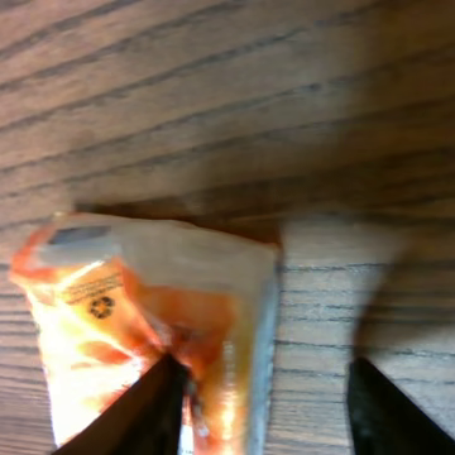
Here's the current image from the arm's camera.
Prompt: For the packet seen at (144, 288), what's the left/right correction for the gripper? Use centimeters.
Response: I'd say 2.5 cm to the left.

